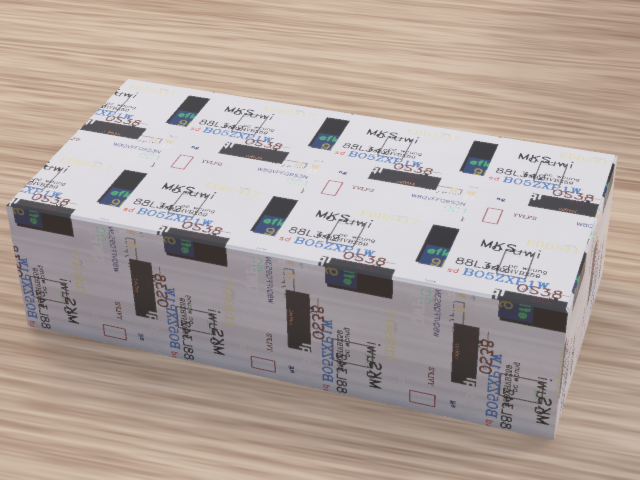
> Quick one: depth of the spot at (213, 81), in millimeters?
approx. 585 millimetres
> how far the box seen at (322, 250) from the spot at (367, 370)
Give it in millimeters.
approx. 41 millimetres
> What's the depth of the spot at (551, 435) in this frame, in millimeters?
approx. 396 millimetres
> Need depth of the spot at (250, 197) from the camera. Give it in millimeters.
approx. 419 millimetres
